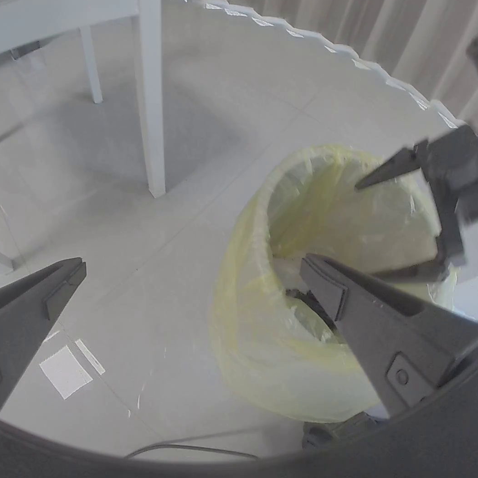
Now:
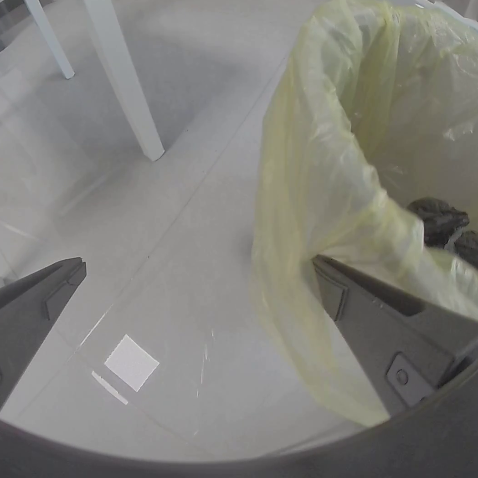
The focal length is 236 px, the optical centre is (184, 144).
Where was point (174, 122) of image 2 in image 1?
[178, 170]
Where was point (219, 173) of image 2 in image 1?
[203, 219]
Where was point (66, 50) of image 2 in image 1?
[97, 74]
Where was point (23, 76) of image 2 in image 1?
[54, 85]
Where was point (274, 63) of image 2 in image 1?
[269, 136]
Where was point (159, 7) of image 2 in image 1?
[186, 56]
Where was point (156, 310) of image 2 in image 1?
[133, 312]
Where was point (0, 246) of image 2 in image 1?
[11, 234]
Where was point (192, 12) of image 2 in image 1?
[213, 69]
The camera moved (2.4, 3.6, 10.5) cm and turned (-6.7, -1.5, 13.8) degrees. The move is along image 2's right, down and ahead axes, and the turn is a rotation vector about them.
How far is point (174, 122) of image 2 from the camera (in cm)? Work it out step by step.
In image 1: (178, 170)
Lens distortion: small
Without the rotation = (178, 170) rotated by (6.7, 1.5, -13.8) degrees = (187, 142)
Parallax in y = 142 - 122 = 20 px
Pixels from centre = 142 - 144 = -2 px
Depth = (focal length * move down - pixels from centre * move ahead) / parallax = (236 * 3.6 - (-2) * 10.5) / 20 = (849.6 - (-21)) / 20 = 870.6 / 20 = 43.5 cm
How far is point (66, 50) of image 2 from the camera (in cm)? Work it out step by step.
In image 1: (97, 74)
Lens distortion: too large to triangulate
Depth: about 69.3 cm
